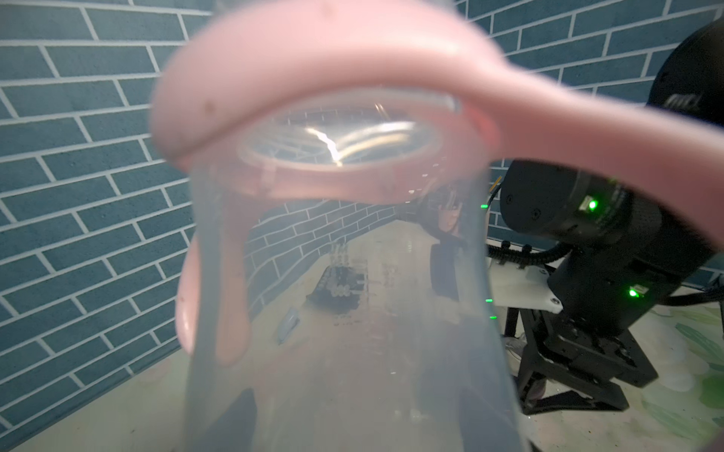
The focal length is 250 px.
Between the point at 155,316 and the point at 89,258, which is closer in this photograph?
the point at 89,258

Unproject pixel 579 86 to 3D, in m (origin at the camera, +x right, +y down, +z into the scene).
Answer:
(0.492, -0.317, 0.552)

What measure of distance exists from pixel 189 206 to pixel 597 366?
621 mm

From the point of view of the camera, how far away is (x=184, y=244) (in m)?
0.52

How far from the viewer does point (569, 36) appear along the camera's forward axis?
0.54 m

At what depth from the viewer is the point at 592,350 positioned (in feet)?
0.58

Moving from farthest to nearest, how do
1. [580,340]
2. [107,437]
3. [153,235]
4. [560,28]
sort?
1. [560,28]
2. [153,235]
3. [107,437]
4. [580,340]

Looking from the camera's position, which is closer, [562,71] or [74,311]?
[74,311]

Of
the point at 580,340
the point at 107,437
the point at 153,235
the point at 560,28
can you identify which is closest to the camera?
the point at 580,340

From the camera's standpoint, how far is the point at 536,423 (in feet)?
1.06

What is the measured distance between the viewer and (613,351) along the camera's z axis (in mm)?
176

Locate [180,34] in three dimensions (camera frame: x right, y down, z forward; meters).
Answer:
(-0.301, -0.340, 0.442)

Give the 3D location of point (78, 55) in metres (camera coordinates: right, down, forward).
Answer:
(-0.396, -0.255, 0.367)

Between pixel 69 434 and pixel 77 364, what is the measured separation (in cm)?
10.0

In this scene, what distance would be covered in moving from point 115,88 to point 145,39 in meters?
0.09

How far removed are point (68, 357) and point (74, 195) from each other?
0.850 ft

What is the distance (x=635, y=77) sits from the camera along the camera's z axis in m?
0.49

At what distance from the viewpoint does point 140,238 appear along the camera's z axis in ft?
1.53

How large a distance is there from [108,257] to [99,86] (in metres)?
0.26

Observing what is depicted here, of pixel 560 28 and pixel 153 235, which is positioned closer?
pixel 153 235

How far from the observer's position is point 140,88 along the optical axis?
1.381 ft

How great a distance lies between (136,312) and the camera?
0.49 m

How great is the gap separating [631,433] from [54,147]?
84.9 cm
